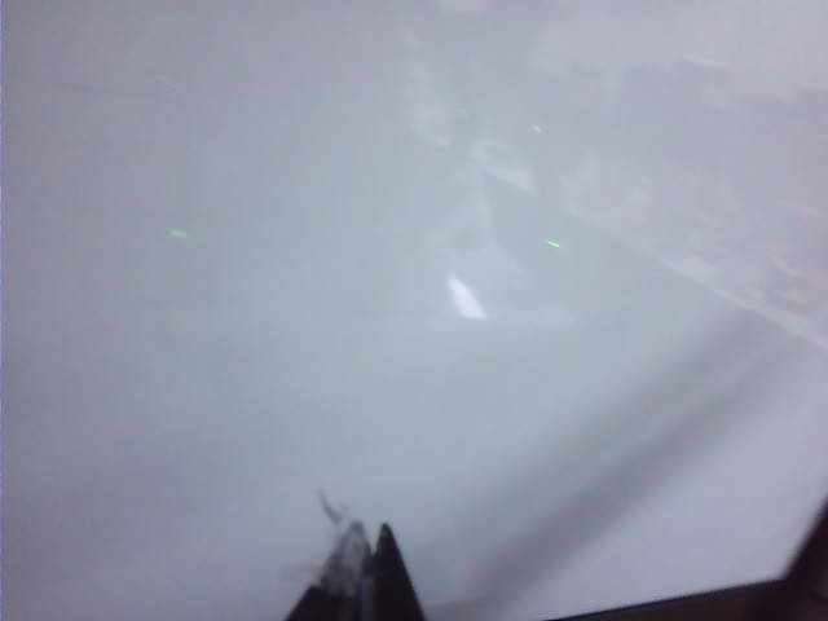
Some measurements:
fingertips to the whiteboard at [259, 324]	0.288 m
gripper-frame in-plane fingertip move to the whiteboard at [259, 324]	left 0.096 m, down 0.104 m
